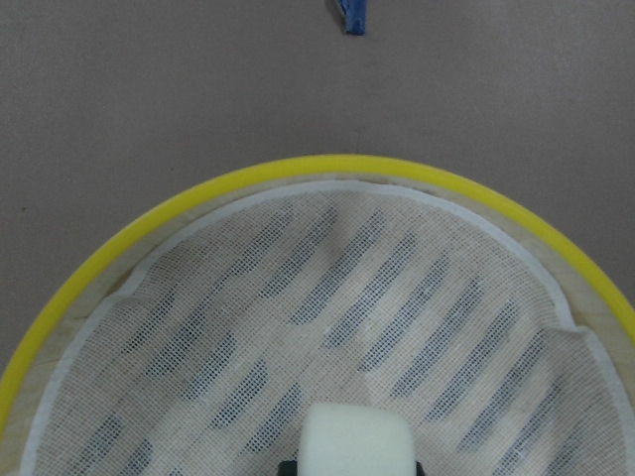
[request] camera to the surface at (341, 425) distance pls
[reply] Somewhere near 13.2cm.
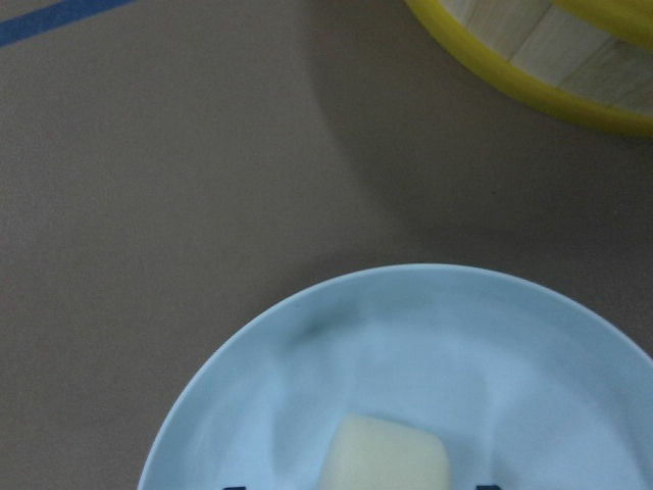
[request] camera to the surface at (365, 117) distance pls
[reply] Somewhere near 17.5cm.
